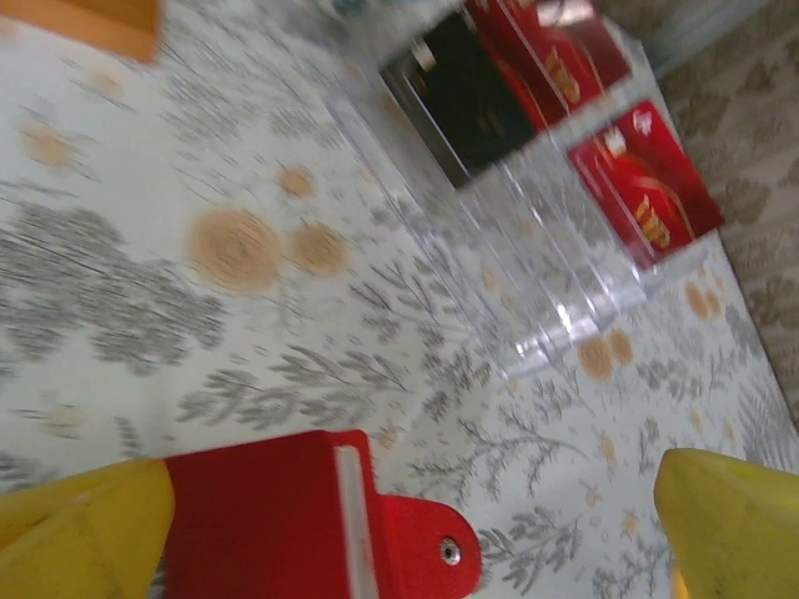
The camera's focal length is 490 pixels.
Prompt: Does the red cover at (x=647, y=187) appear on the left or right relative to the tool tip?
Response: right

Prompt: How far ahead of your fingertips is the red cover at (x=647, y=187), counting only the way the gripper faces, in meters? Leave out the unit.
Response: 0.211

